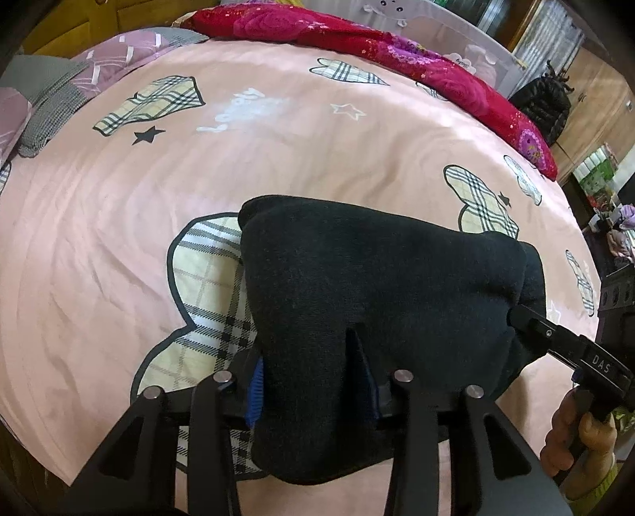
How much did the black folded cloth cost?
Can't tell from the photo.

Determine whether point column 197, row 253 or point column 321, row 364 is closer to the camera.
Looks like point column 321, row 364.

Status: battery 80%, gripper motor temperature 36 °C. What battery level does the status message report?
80%

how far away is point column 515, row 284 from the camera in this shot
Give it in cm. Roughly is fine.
The camera is 14 cm from point column 515, row 284.

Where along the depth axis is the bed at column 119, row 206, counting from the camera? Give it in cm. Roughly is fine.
The camera is 17 cm from the bed at column 119, row 206.

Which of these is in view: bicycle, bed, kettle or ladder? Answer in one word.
Bed

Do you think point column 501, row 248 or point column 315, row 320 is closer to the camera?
Point column 315, row 320, by the look of it.

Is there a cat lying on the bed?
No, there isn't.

